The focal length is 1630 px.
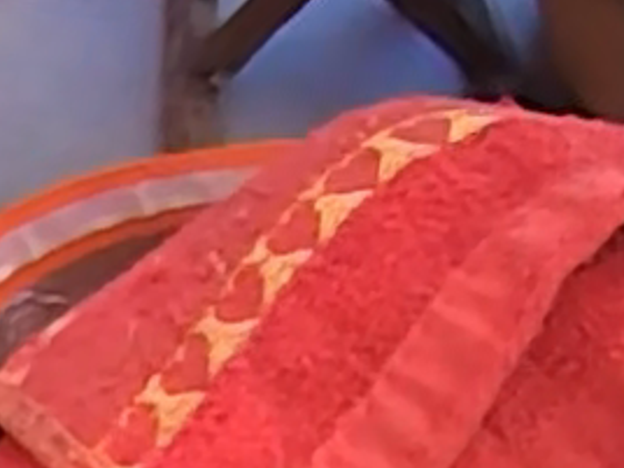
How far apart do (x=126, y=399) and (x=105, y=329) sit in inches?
0.89

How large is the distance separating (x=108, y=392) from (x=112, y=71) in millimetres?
755

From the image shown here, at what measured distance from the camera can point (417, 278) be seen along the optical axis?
0.299m

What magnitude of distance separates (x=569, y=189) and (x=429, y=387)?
1.80 inches

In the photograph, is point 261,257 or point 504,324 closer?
point 504,324

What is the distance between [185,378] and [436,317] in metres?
0.050

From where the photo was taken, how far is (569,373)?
0.292m

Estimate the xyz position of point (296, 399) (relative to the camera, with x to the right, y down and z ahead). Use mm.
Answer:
(-3, 30, 297)

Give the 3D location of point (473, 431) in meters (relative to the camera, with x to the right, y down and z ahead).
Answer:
(0.028, 0.035, 0.287)

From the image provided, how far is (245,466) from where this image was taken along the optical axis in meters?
0.293

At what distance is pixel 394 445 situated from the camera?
11.40 inches

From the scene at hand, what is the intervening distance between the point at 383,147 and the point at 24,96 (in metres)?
0.777

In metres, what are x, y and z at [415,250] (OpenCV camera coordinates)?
(0.019, 0.003, 0.303)

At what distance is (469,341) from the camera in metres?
0.288

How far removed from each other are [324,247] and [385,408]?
3.5 centimetres

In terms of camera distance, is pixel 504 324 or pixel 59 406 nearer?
pixel 504 324

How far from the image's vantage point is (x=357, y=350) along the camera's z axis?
0.298m

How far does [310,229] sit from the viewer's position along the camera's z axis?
315 millimetres

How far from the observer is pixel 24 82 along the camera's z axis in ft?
3.532

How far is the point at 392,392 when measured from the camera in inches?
11.49
